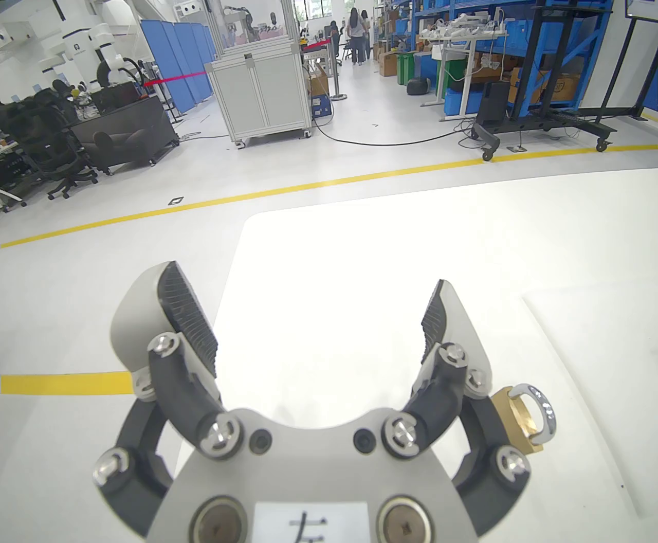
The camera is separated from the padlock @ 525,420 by 0.5 feet.
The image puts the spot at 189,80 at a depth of 18.6 feet.
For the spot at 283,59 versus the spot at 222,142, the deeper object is the spot at 222,142.
